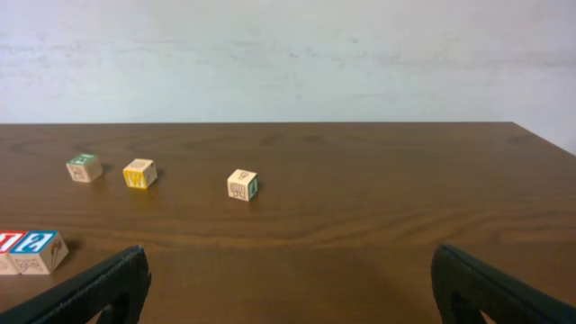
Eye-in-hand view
Lining my fingers up with the blue-lettered block @ (x=39, y=252) takes a sideways move of 23.1 cm to the left.
The approach-axis offset between the TCP and the blue-lettered block @ (x=39, y=252) is 13.7 cm.
